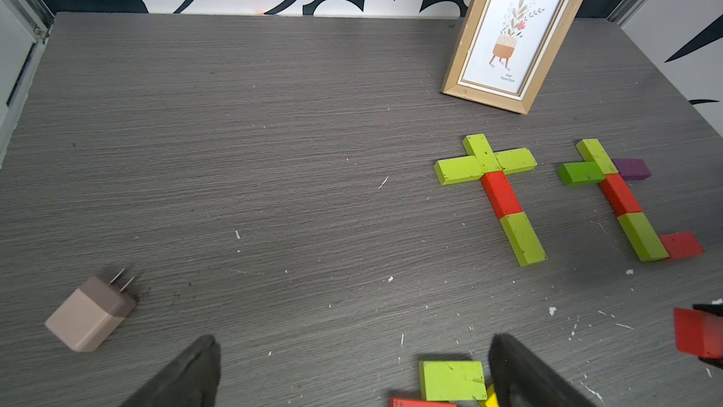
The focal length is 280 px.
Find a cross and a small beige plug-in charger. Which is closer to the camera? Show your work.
Cross: at (486, 165), depth ≈ 38.5 cm
Small beige plug-in charger: at (97, 307), depth ≈ 24.4 cm
Compare the depths: 24.4 < 38.5
Closer: small beige plug-in charger
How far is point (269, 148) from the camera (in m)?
0.372
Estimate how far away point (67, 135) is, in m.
0.345
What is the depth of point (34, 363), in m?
0.242
